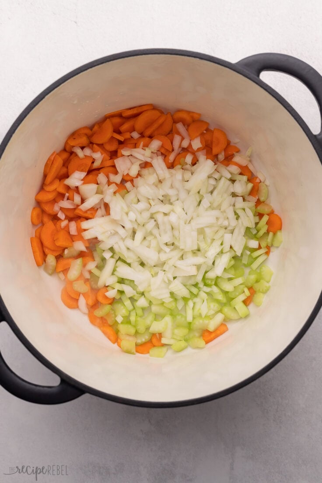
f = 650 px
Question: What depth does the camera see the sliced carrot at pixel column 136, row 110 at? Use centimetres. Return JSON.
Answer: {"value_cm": 51.1}

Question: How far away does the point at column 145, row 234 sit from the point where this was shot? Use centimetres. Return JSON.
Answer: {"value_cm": 52.4}

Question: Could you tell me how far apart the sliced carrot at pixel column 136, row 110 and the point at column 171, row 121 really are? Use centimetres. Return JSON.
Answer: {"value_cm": 3.0}

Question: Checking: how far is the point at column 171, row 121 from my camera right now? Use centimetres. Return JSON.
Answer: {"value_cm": 52.1}

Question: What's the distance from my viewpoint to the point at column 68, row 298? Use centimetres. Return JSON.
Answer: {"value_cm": 52.4}

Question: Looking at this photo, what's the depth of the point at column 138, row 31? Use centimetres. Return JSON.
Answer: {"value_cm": 51.9}

